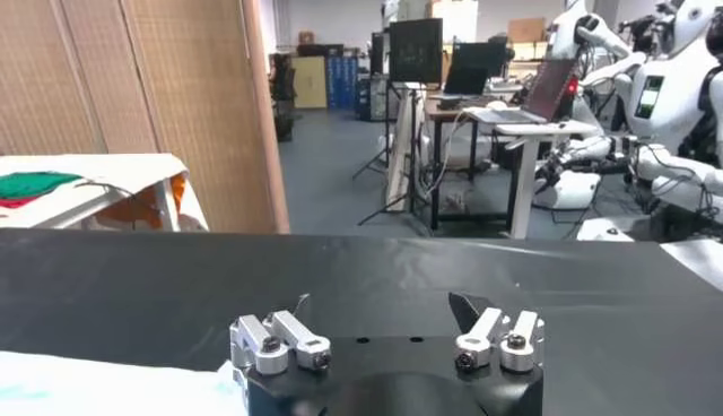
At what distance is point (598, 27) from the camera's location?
2163 mm

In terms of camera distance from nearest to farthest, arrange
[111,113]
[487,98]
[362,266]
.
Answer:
[362,266]
[111,113]
[487,98]

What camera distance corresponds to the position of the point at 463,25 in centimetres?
613.5

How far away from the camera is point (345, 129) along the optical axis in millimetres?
5521

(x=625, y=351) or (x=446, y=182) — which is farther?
(x=446, y=182)

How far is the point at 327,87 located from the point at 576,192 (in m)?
5.13

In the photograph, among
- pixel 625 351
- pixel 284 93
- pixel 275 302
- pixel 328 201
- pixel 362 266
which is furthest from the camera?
pixel 284 93

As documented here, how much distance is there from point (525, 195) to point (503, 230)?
29.52 inches

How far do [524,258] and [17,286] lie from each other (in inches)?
28.72

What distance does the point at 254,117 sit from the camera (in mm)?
1913

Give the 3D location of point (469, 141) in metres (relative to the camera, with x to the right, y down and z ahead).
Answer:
(1.169, -0.795, 4.099)

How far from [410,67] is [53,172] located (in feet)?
5.48

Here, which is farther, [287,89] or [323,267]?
[287,89]

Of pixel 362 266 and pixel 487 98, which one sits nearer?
pixel 362 266

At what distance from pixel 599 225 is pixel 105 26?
2.47 metres

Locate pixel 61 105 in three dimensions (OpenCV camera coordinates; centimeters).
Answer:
(-159.5, -57.1, 194.4)

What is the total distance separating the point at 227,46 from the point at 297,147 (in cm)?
289.3

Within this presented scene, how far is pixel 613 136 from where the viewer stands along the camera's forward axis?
1759 mm

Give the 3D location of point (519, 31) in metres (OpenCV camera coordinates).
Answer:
(2.464, -2.891, 5.839)

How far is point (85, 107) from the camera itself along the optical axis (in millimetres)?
1958

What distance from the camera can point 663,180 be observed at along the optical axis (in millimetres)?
1460

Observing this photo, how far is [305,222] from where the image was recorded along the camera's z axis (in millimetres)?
2634

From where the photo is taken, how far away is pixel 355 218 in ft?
8.71
